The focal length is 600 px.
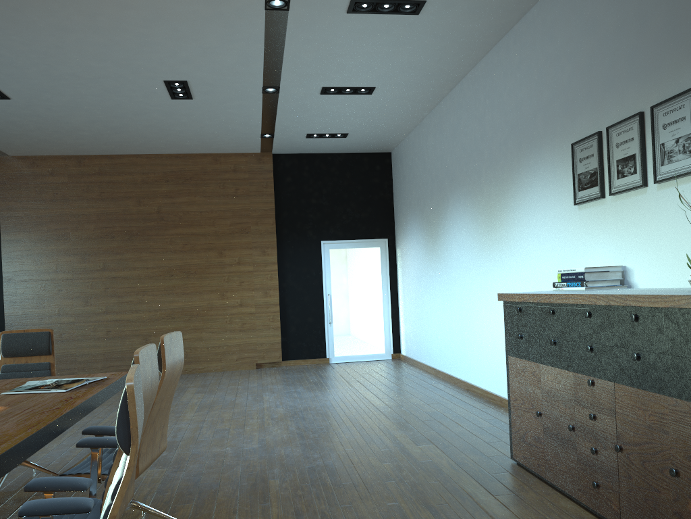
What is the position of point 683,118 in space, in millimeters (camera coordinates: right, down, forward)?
(1965, -979, 3478)

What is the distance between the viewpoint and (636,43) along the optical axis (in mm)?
3895

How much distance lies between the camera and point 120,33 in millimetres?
5400

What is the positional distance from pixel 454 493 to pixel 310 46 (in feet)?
14.3

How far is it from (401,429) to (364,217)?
5.75 meters

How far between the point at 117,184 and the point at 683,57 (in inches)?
341

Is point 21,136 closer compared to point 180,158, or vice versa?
point 21,136

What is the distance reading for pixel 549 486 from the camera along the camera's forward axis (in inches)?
150

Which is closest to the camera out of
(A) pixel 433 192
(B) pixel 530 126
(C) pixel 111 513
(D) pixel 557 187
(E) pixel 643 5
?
(C) pixel 111 513

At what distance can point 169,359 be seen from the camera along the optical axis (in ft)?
10.6

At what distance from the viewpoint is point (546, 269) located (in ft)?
17.2

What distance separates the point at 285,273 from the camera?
34.3 ft

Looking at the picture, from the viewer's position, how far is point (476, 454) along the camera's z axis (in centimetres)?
460

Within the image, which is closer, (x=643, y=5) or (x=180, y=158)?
(x=643, y=5)

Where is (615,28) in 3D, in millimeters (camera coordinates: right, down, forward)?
(1856, -1777, 4106)

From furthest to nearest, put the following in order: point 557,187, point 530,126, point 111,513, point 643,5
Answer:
1. point 530,126
2. point 557,187
3. point 643,5
4. point 111,513

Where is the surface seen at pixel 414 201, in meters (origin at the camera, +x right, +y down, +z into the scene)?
(1.08, -1.34, 9.37)

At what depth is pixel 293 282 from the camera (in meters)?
10.5

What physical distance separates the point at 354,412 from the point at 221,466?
203cm

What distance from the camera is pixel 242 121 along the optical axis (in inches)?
329

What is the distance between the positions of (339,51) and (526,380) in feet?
12.6

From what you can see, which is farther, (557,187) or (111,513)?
(557,187)

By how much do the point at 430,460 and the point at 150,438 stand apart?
2.16 metres
